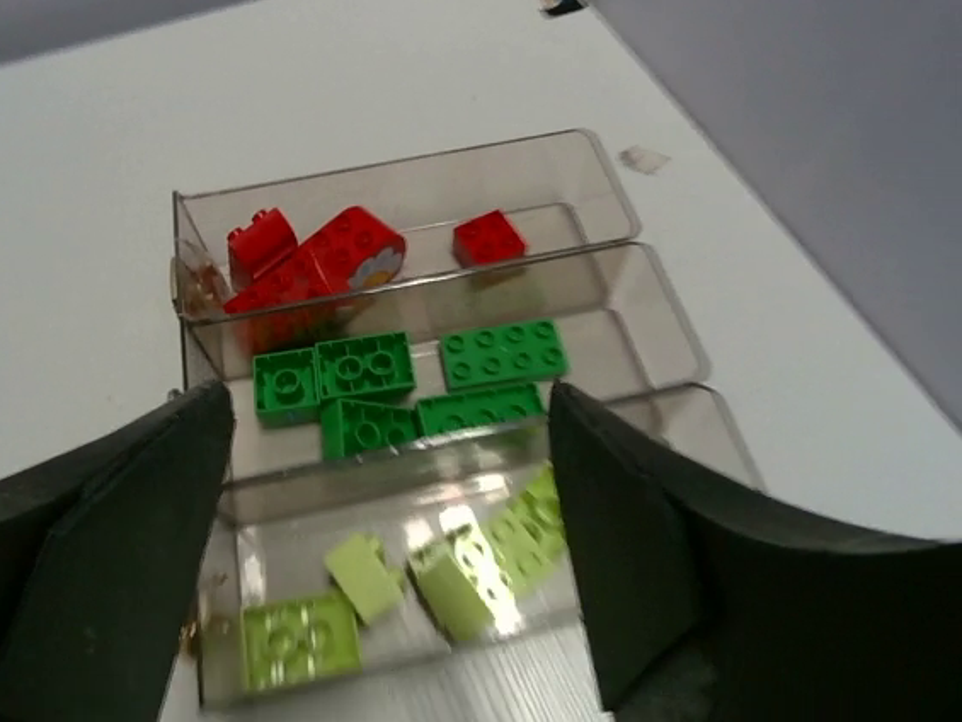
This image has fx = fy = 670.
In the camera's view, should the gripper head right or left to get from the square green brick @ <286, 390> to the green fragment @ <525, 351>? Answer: Right
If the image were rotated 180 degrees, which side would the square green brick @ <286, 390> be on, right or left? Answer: Right
